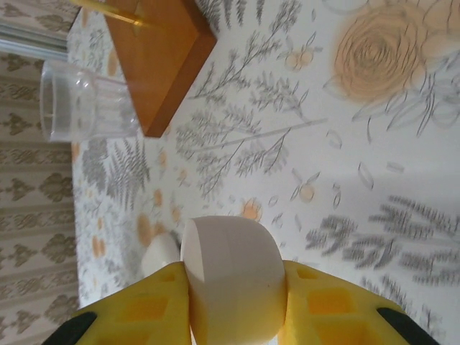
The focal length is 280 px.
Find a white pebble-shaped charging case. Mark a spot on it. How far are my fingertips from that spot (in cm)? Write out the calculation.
Where the fingertips would meet: pixel (235, 279), depth ~ 9.3 cm
White pebble-shaped charging case: pixel (234, 284), depth ~ 7.4 cm
Forward = object depth - fingertip depth = 7.4 - 9.3 = -1.9 cm
Right of the fingertips ~ -0.1 cm
Down from the fingertips ~ -0.6 cm
Distance = sqrt(forward**2 + right**2 + down**2) = sqrt((-1.9)**2 + (-0.1)**2 + (-0.6)**2) = 2.0 cm
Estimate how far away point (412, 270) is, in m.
0.12
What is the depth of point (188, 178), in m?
0.25
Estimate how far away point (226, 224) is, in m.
0.09
